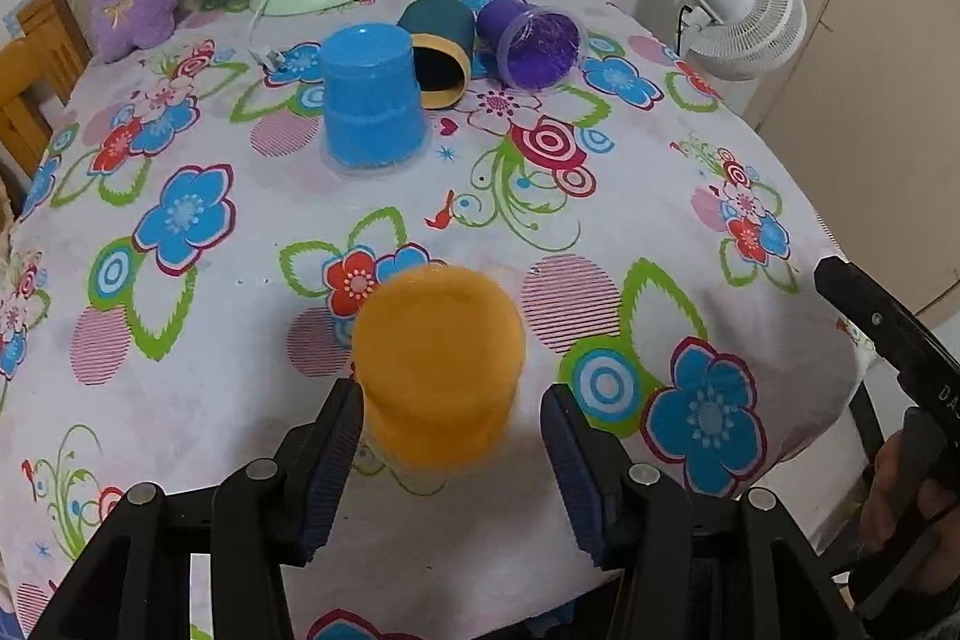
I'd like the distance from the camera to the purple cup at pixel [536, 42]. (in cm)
The camera is 33 cm from the purple cup at pixel [536, 42].
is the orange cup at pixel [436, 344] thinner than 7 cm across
yes
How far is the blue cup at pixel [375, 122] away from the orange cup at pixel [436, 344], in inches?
About 6 in apart.
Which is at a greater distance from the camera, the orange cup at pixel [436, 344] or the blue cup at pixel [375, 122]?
Looks like the blue cup.
